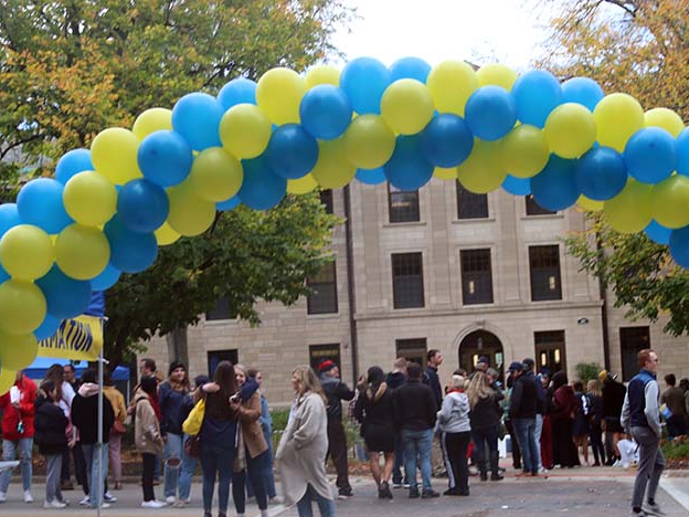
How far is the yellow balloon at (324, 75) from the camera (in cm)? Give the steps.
Edge pixels: (305, 78), (340, 75)
Physical size ≈ 22.8 cm
Apparent size = sqrt((340 - 305)^2 + (78 - 75)^2) = 35 px
Focal length ≈ 1100 px
Depth = focal length * physical size / apparent size = 1100 * 22.8 / 35 = 716.6 cm
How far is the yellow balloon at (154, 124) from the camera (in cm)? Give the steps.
Edge pixels: (132, 128), (171, 115)
Physical size ≈ 27.4 cm
Apparent size = sqrt((171 - 132)^2 + (128 - 115)^2) = 41 px
Depth = focal length * physical size / apparent size = 1100 * 27.4 / 41 = 735.1 cm
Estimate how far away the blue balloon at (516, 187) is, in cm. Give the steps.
Edge pixels: (501, 185), (531, 189)
Physical size ≈ 20.6 cm
Apparent size = sqrt((531 - 501)^2 + (189 - 185)^2) = 30 px
Depth = focal length * physical size / apparent size = 1100 * 20.6 / 30 = 755.3 cm
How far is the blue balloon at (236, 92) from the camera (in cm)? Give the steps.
Edge pixels: (217, 95), (256, 95)
Physical size ≈ 25.4 cm
Apparent size = 256 - 217 = 39 px
Depth = focal length * physical size / apparent size = 1100 * 25.4 / 39 = 716.4 cm
